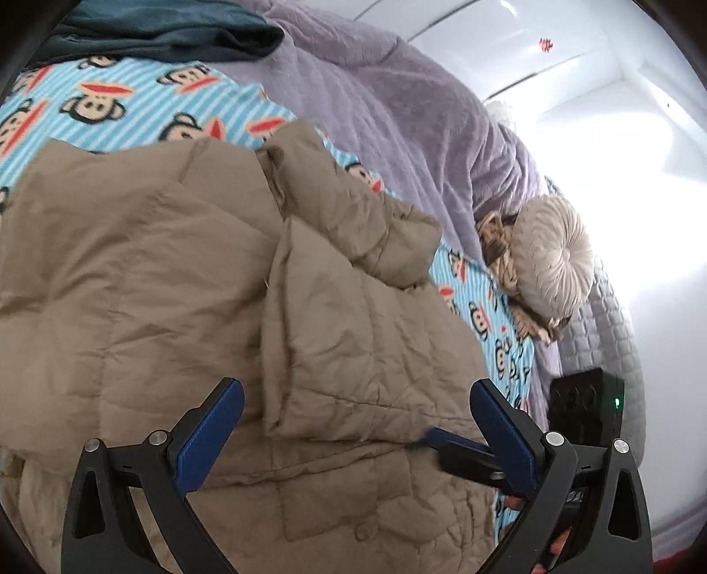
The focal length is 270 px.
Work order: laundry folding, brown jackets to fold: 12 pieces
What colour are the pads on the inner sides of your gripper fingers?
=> Dark blue
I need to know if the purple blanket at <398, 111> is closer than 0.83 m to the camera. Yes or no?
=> yes
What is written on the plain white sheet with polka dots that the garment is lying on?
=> The sheet isn't white with polka dots; it is light blue striped with cartoon monkey faces.
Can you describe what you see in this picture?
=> A brown garment lies partly folded on a bed with patterned sheets, a plush cover and a round pleated cushion behind it, while gripper fingers reach in from the bottom and another black gripper is at the right.
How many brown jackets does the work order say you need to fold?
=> 12 pieces
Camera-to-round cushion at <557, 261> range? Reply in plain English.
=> 0.599 m, roughly.
